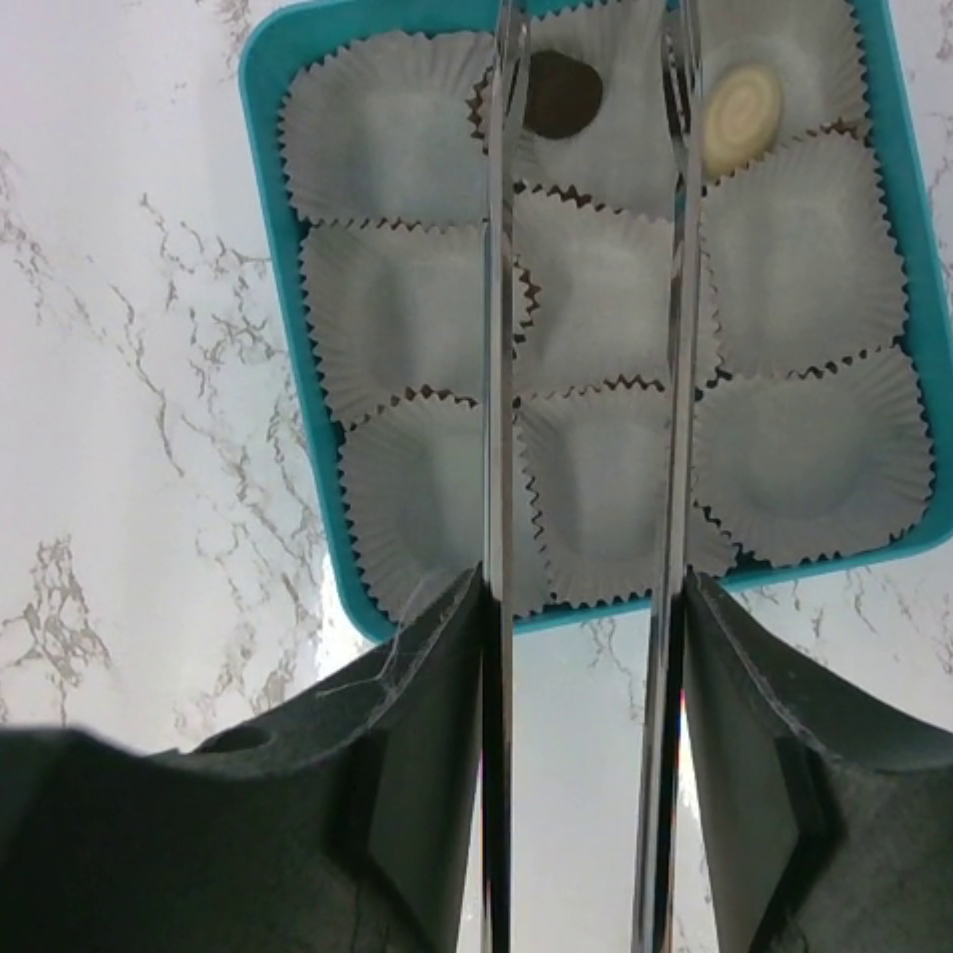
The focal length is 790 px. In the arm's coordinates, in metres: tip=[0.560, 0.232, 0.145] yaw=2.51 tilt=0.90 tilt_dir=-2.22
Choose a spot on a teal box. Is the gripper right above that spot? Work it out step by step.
Teal box: at (301, 35)
Spot straight below the gripper: (578, 557)
Gap right in the image ≈ -0.080 m
Gap up in the image ≈ 0.156 m
Image right, in the arm's axes = (cos(yaw), sin(yaw)) = (cos(2.51), sin(2.51)) = (-0.807, 0.590)
Image up, in the arm's axes = (-sin(yaw), cos(yaw)) = (-0.590, -0.807)
Move = gap right · image right + gap up · image up = -0.080 · (-0.807, 0.590) + 0.156 · (-0.590, -0.807) = (-0.027, -0.173) m
Target = tip + move = (0.560, 0.232) + (-0.027, -0.173) = (0.533, 0.059) m
Distance to move = √((-0.027)² + (-0.173)²) = 0.175 m
Lined up (within 0.02 m)? 0.175 ≥ 0.02, so no
